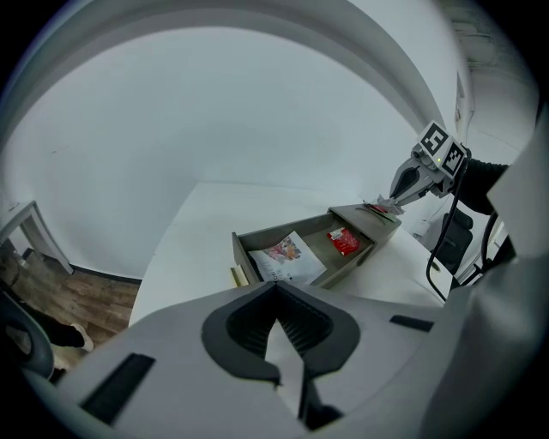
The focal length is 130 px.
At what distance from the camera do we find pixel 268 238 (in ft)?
0.664

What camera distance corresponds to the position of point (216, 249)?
205mm

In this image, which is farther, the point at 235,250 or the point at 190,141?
the point at 190,141

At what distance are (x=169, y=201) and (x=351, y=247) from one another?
0.624 metres

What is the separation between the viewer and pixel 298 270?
0.602ft

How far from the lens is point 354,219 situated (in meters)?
0.241

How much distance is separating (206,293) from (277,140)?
0.483 m

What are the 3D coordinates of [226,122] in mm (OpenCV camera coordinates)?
(-155, -314, 348)

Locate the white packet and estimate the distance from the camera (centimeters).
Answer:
(286, 257), 19.4 centimeters

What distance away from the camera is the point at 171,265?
0.159 meters

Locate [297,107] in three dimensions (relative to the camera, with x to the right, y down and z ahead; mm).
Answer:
(78, -391, 368)

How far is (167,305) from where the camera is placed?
11.3 cm

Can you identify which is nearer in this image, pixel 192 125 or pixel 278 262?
pixel 278 262

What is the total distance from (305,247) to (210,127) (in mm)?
452

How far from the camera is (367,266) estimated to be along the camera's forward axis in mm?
228

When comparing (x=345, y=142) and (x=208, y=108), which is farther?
(x=345, y=142)

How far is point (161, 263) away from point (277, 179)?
0.462m

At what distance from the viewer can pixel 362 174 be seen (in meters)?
0.603
